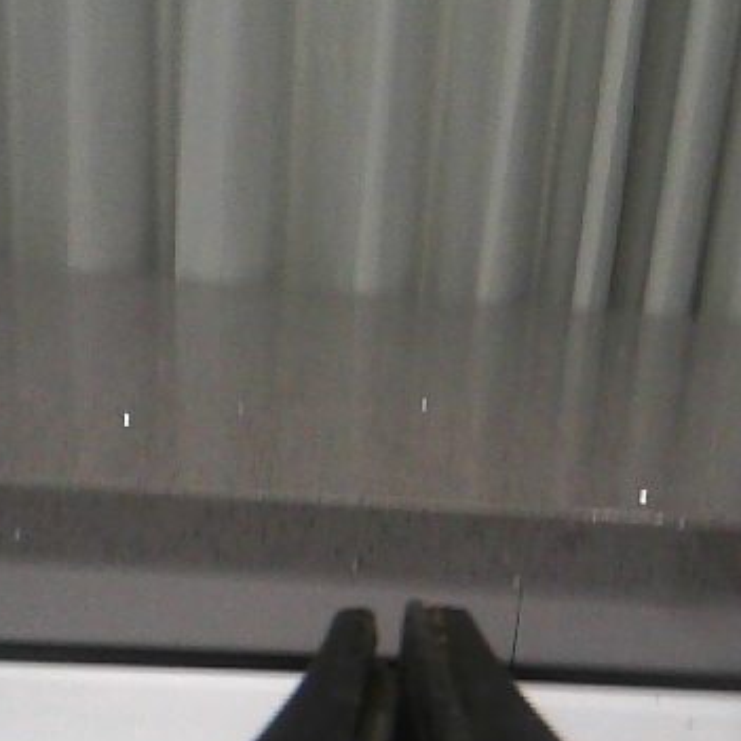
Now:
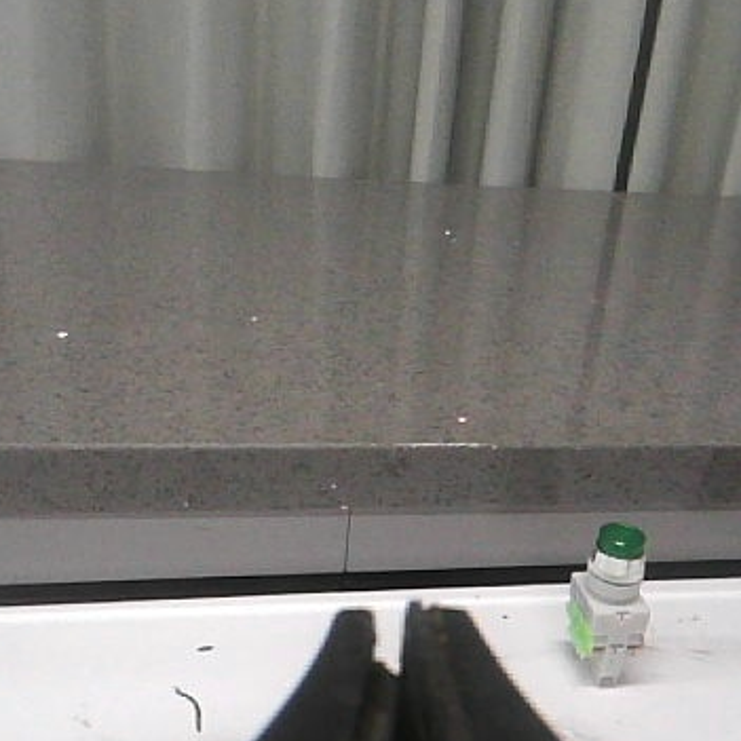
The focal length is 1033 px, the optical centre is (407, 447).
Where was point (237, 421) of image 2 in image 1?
[409, 487]
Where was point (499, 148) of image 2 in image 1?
[661, 279]
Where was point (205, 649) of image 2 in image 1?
hidden
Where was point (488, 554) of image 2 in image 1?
[669, 649]
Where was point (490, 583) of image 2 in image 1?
[675, 686]
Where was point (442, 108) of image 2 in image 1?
[605, 239]
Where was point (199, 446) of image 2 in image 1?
[371, 506]
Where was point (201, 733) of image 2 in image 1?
out of view
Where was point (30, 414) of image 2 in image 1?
[206, 471]
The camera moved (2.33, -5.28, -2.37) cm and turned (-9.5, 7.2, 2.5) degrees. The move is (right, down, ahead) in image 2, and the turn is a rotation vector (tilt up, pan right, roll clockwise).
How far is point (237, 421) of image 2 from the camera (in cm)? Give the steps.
In image 1: (409, 487)
Lens distortion: small
Without the rotation = (409, 487) rotated by (9.5, -7.2, -2.5) degrees = (276, 317)
Parallax in y = 317 − 421 = -104 px
Pixels from centre = 317 − 447 = -130 px
Depth = (focal length × move down − pixels from centre × move ahead) / parallax = (1033 × (-5.28) − (-130) × (-2.37)) / (-104) = (-5454.24 − 308.1) / (-104) = -5762.34 / (-104) = 55.4 cm
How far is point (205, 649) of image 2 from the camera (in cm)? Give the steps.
In image 1: hidden, so can't triangulate
Depth by eye ≈ 53.0 cm
